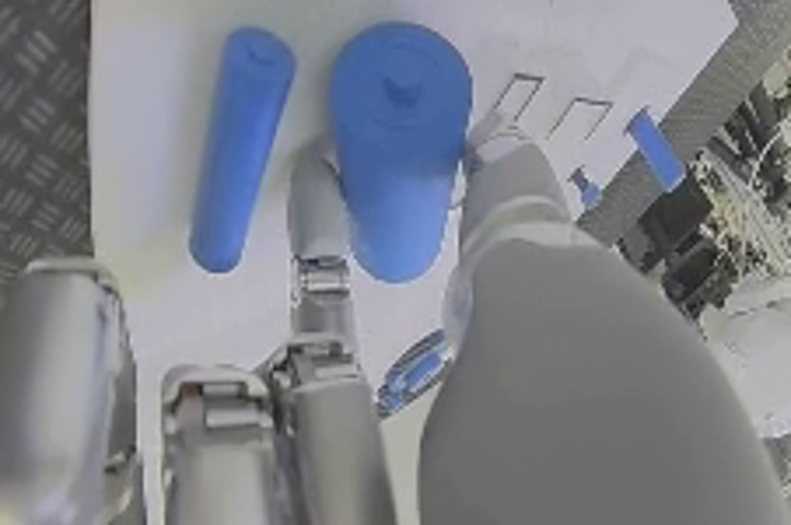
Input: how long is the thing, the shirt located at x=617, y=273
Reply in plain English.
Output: No shirt in view, so I can't say.
Input: Please tell me the depth of the blue rod located at x=239, y=152 as seen from the camera. Reply in plain English.
Output: The blue rod located at x=239, y=152 sits about 9.5 cm away.
